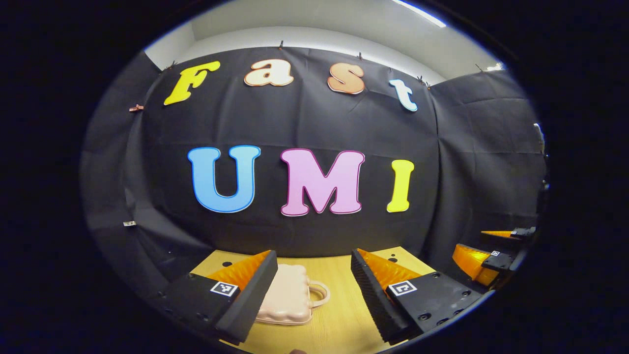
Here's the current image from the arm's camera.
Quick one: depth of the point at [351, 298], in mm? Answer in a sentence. In this image, the depth of the point at [351, 298] is roughly 453 mm.
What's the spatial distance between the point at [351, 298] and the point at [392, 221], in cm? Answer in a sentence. The distance of the point at [351, 298] from the point at [392, 221] is about 49.6 cm.
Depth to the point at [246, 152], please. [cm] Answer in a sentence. Along the camera's viewing axis, the point at [246, 152] is 56.9 cm out.
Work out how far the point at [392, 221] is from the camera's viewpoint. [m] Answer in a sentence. The point at [392, 221] lies at roughly 0.758 m from the camera.
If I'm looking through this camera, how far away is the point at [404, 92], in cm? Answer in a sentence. The depth of the point at [404, 92] is 73.8 cm.
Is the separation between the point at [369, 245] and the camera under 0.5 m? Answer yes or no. no
